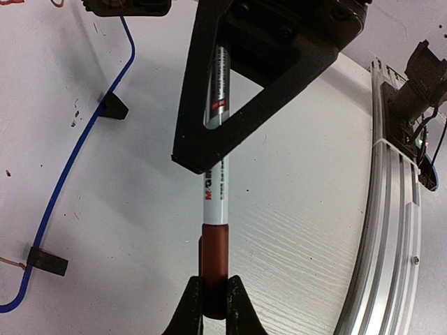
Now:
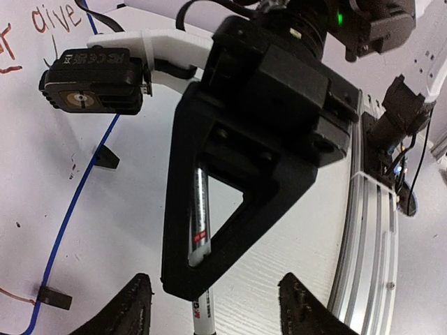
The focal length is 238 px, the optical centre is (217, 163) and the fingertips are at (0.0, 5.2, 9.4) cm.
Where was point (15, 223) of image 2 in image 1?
[4, 171]
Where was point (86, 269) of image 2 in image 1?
[86, 230]
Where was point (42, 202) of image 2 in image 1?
[38, 149]
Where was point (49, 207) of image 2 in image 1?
[47, 156]
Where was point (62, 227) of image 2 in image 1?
[60, 181]
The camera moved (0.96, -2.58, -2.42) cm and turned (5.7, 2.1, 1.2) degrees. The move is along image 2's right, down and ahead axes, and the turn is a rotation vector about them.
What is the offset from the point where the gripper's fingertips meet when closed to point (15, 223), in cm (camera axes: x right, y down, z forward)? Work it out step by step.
Match in image 1: (4, 171)
Lens distortion: too large to triangulate
Depth by eye ≈ 12.7 cm
Right of the camera ≈ -14.9 cm
Down from the camera ≈ 4.5 cm
From the fingertips = (right, down, depth) − fingertips = (-14.9, 4.5, 12.7) − (0.0, 5.2, 9.4) = (-14.9, -0.7, 3.3) cm
Would closing now pinch that exact spot? no
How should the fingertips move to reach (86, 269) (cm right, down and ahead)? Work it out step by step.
Match in image 1: (86, 230)
Lens distortion: too large to triangulate
Depth by eye ≈ 18.1 cm
Right of the camera ≈ -12.0 cm
Down from the camera ≈ 9.8 cm
From the fingertips = (right, down, depth) − fingertips = (-12.0, 9.8, 18.1) − (0.0, 5.2, 9.4) = (-12.0, 4.6, 8.7) cm
Would closing now pinch that exact spot? no
